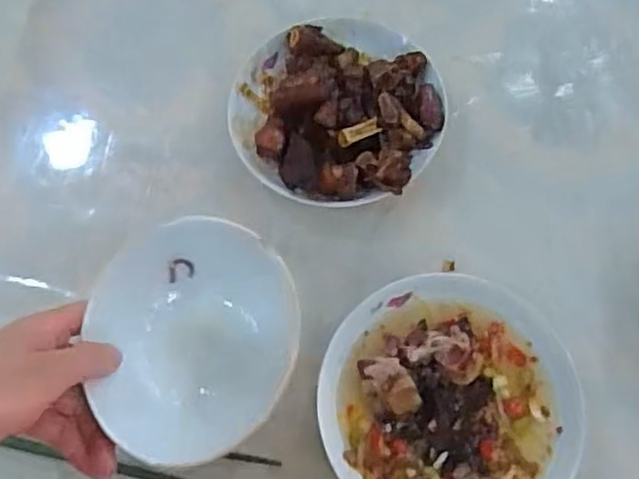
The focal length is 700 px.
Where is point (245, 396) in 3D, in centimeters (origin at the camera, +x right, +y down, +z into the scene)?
(-4.5, 9.3, 43.0)

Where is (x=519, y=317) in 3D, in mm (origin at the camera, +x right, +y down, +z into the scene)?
(138, 52, 486)

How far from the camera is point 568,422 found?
1.527ft

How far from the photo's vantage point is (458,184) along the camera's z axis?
54.2 cm

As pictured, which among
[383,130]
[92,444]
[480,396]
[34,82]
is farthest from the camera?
[34,82]

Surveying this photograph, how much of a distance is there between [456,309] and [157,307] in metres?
0.203

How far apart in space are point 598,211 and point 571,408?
0.511 ft

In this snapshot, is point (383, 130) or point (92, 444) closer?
point (92, 444)

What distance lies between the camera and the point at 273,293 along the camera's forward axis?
445mm

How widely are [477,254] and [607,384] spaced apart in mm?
125

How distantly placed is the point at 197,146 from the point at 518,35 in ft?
0.950

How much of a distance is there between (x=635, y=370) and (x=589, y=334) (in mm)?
37

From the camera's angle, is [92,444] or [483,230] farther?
[483,230]

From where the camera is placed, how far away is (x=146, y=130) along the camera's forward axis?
573 mm

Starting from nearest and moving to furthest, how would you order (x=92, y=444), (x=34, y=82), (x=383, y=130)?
(x=92, y=444) → (x=383, y=130) → (x=34, y=82)

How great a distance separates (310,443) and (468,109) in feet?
0.938

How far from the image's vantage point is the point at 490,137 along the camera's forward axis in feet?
1.821

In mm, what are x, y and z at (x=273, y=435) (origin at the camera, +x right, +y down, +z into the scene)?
(-31, 130, 481)

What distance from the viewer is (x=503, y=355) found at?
480mm

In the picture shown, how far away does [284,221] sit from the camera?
53.0 cm

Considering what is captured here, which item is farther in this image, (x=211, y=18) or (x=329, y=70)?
(x=211, y=18)

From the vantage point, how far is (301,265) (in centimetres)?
52.5

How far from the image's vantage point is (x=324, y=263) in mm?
526
